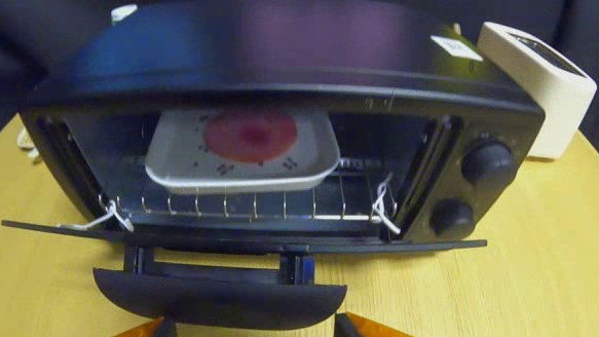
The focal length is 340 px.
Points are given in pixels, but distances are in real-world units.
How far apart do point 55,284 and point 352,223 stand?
27.8 cm

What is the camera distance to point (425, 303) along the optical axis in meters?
0.25

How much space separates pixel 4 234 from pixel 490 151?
474mm

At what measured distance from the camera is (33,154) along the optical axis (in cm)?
38.3

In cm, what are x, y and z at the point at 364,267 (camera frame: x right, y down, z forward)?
(5.9, 9.8, 28.0)

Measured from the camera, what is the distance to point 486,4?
25.82 inches

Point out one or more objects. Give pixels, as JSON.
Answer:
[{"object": "wire rack", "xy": [248, 206]}]

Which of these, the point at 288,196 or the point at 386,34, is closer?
the point at 386,34

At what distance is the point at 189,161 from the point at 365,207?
14.3cm

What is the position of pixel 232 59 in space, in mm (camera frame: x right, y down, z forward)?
(-34, -68, 171)

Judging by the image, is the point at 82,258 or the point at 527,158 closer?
the point at 82,258

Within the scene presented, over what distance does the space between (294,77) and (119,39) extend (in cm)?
14.8

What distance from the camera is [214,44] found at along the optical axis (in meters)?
0.19

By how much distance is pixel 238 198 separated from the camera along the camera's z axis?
0.25m

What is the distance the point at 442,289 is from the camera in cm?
26.4

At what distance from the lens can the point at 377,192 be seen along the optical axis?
26.1 centimetres

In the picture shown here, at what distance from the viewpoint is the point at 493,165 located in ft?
0.57

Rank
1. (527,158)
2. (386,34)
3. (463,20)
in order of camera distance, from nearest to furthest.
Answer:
(386,34) → (527,158) → (463,20)
